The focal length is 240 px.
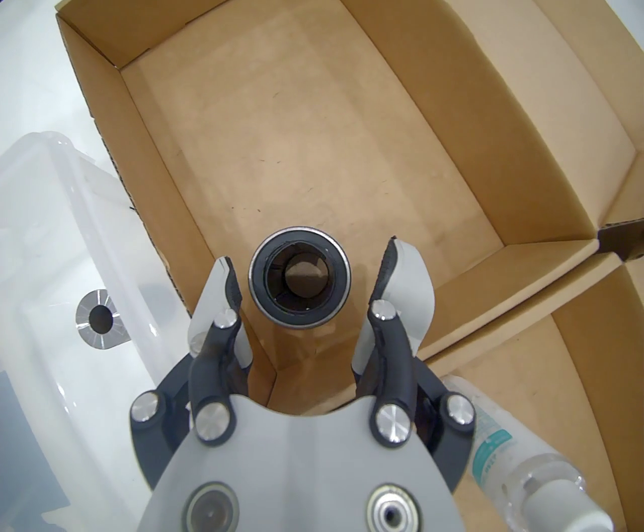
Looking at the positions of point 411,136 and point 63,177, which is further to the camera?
point 411,136

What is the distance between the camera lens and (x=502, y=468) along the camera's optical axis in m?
0.095

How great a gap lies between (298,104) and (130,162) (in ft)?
0.422

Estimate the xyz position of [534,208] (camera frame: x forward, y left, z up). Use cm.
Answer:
(14.1, -13.5, 2.7)

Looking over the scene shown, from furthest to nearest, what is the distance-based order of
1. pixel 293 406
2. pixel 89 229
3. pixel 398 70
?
pixel 398 70 → pixel 293 406 → pixel 89 229

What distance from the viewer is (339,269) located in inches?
4.54

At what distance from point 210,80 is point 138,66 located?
0.072 m

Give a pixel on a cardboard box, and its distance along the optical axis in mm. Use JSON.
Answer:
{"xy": [302, 126], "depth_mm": 191}

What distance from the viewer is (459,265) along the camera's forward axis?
179 millimetres

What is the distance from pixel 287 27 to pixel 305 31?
16mm

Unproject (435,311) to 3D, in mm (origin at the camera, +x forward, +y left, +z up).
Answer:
(147, -74, -37)

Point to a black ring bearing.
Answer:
[261, 287]

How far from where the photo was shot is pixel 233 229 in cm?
18.9

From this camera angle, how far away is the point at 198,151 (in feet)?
0.637

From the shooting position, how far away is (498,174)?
5.97 inches

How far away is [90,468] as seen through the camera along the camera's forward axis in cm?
18.1

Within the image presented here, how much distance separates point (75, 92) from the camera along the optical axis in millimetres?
205

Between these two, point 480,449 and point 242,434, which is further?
point 480,449

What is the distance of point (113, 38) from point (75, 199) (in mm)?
183

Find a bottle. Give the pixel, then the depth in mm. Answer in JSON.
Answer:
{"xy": [503, 453], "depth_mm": 98}
